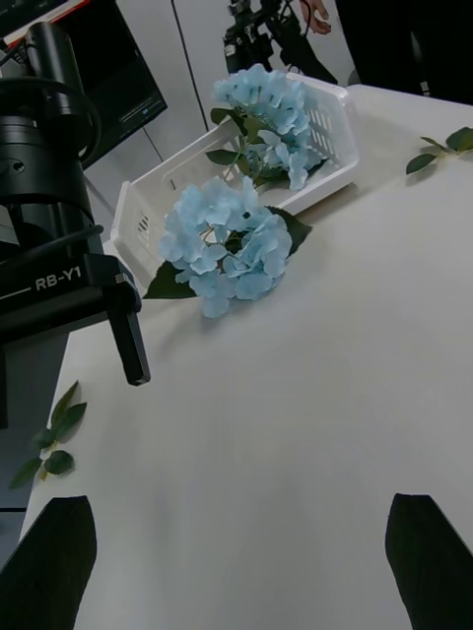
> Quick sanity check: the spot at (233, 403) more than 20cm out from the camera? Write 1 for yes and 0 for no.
1
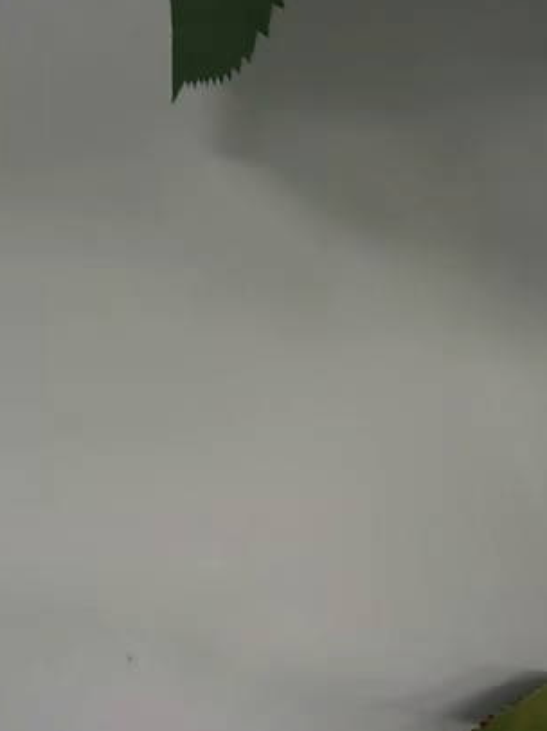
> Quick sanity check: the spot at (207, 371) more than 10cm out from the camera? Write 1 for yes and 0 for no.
1
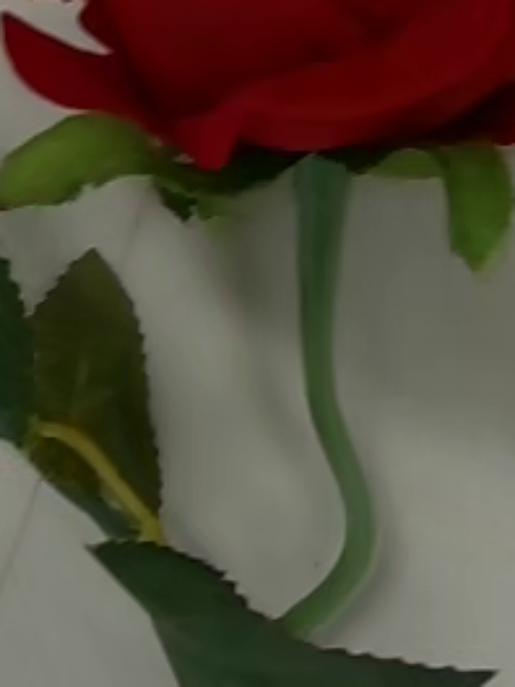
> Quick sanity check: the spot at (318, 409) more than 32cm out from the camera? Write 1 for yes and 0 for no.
0
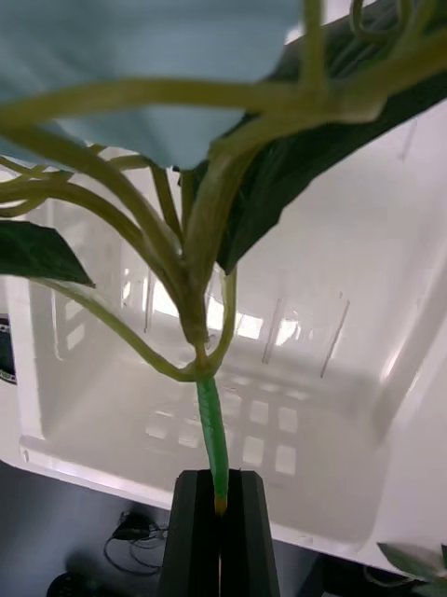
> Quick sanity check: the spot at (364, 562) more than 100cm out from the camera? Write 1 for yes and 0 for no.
0
